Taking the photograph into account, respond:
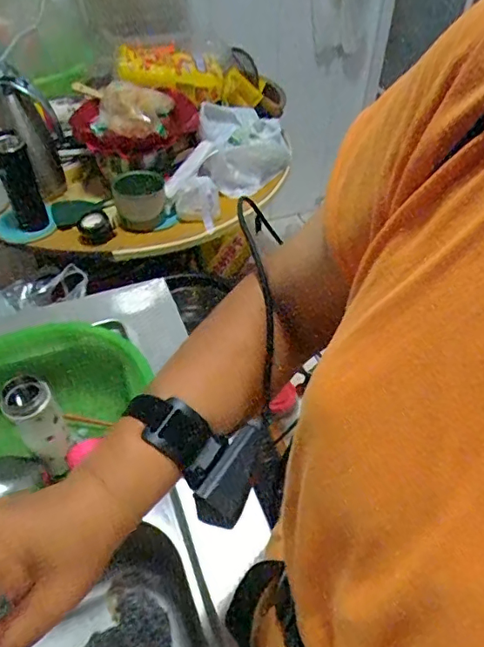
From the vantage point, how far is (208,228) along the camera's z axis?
101.0cm

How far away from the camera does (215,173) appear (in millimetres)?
1012

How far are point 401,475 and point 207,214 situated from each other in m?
0.823

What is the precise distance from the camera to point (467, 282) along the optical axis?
21.9 cm

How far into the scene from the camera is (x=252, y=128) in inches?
41.37

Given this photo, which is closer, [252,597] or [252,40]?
[252,597]

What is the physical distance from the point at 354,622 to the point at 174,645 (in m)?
0.528

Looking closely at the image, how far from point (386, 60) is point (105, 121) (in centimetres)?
105.5

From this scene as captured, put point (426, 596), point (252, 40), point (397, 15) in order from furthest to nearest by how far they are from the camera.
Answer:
point (397, 15) > point (252, 40) > point (426, 596)

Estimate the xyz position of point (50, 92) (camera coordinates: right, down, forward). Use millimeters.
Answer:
(-402, -485, 1091)

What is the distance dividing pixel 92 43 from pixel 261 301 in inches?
39.11

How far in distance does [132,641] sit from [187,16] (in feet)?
3.993

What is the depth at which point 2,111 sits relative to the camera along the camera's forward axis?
0.837m

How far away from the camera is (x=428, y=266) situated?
0.238 metres

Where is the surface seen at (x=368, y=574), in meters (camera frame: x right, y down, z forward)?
(0.061, 0.121, 0.251)

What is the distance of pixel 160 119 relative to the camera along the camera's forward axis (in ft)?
3.204

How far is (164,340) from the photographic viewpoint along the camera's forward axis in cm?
84.6

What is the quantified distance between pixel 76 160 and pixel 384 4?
1027 mm

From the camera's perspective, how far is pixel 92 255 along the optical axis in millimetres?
985

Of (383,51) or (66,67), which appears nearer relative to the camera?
(66,67)

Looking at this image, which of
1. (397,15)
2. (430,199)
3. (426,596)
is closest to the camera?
(426,596)

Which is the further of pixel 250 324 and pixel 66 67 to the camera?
pixel 66 67

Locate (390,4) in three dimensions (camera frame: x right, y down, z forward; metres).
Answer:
(0.423, -0.906, 1.475)
